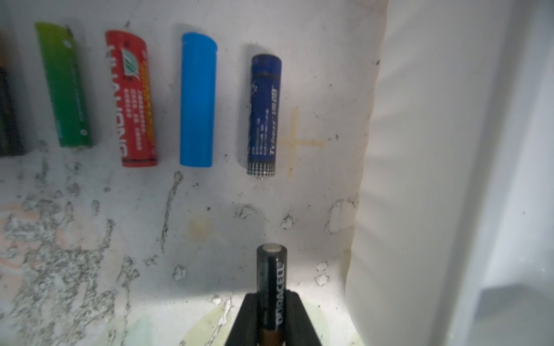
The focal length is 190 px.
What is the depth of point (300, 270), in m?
0.110
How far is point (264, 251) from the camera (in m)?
0.080
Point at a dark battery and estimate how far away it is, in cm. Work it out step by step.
Pixel: (264, 92)
Opposite edges: (250, 115), (278, 117)
Size in the image = √((278 − 250)² + (117 − 115)²) = 28 px
Physical size ≈ 1.2 cm
Distance from the camera = focal length × physical size ÷ size in the image = 190 × 1.2 ÷ 28 = 8.1 cm
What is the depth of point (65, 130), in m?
0.077
